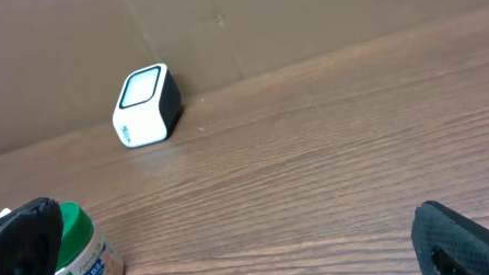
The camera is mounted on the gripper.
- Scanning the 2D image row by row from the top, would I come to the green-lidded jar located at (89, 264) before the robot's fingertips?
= no
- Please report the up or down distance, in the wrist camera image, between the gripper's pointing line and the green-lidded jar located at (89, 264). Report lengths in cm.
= down: 20.0
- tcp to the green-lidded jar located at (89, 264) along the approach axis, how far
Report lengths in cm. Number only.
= 14.5
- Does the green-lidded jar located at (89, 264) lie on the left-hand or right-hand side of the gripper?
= left
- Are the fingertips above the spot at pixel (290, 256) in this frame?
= yes
